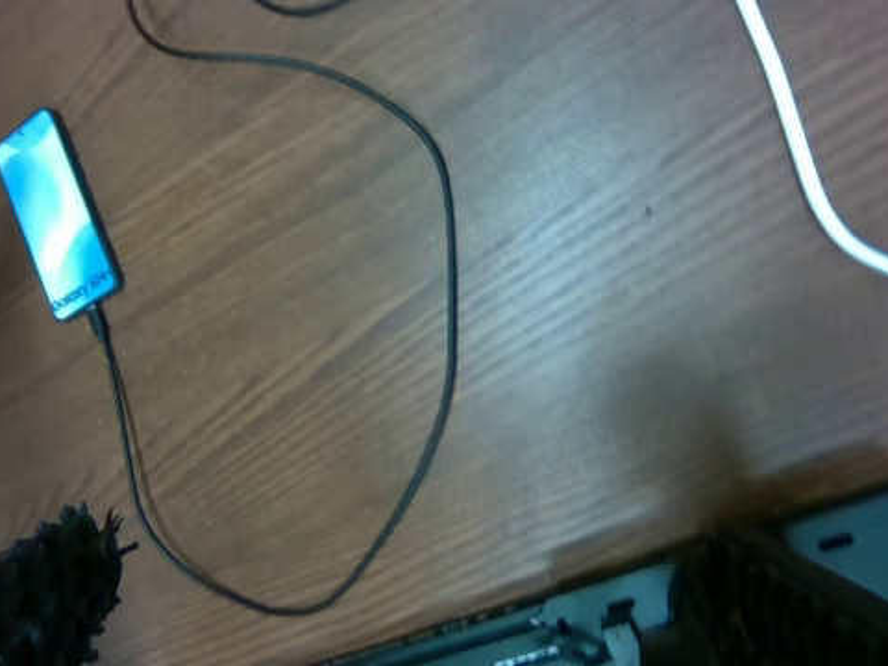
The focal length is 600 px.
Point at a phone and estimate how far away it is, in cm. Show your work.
Position in the image: (67, 243)
Endpoints: (22, 126), (91, 304)
Span in pixels = √((91 - 22)² + (304 - 126)²) = 191 px
True span ≈ 15.6 cm
Distance = focal length × true span / span in pixels = 600 × 15.6 / 191 = 49.0 cm
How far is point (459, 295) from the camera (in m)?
0.374
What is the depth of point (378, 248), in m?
0.390
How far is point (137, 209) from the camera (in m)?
0.455
